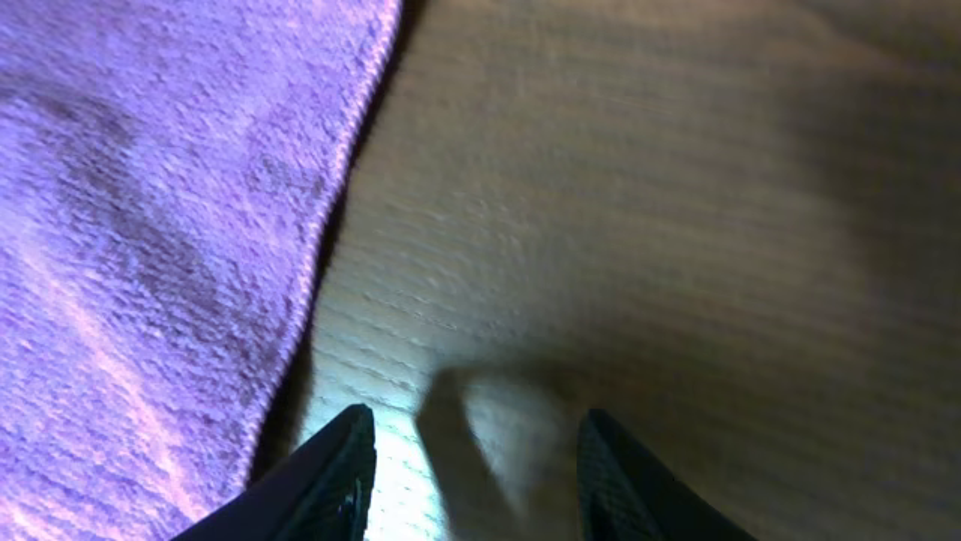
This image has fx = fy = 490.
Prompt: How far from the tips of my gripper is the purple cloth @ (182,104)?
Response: Approximately 5 inches.

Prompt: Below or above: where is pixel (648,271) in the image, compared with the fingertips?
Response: Above.

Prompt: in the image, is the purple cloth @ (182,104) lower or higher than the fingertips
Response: Higher.

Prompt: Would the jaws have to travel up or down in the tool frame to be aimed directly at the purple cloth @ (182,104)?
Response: Up.

